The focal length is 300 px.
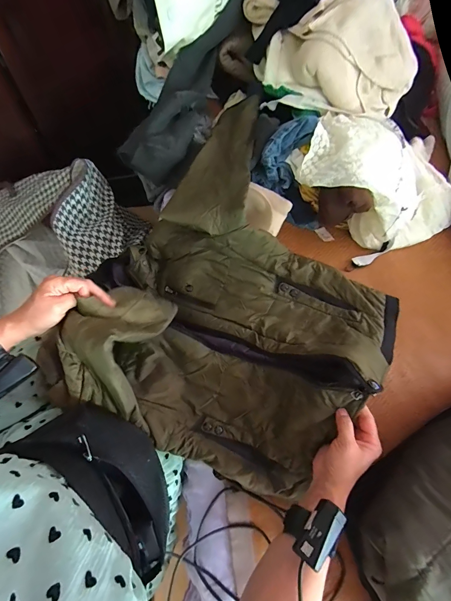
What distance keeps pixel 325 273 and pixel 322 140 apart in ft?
0.87

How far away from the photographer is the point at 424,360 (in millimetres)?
608

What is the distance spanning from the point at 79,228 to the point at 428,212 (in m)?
0.88

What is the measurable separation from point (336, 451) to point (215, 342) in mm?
281

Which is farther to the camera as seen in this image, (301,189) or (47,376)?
(301,189)

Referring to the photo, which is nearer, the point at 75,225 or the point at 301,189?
the point at 301,189

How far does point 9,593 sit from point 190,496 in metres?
0.40

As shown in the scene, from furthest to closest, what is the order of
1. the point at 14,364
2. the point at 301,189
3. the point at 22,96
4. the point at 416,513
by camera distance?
the point at 22,96
the point at 301,189
the point at 14,364
the point at 416,513

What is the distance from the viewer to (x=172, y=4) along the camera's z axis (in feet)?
2.17

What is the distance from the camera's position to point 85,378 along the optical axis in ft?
1.52

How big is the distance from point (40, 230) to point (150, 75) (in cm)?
63.8

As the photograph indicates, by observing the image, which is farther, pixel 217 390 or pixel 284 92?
pixel 284 92

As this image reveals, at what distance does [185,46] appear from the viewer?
0.73 m

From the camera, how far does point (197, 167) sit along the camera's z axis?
27.79 inches

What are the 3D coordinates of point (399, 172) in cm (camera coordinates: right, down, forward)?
(34.3, -25.0, 62.7)

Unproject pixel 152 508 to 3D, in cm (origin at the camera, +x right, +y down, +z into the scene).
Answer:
(-10.0, 28.4, 38.3)

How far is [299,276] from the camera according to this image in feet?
2.06

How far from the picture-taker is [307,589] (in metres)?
0.33

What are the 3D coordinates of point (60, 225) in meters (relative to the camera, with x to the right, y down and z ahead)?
(-0.446, -0.200, 0.796)

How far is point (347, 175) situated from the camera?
1.927 feet

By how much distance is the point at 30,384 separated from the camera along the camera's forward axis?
489mm

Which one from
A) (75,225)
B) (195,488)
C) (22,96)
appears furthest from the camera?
(22,96)

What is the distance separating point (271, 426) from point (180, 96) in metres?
0.72
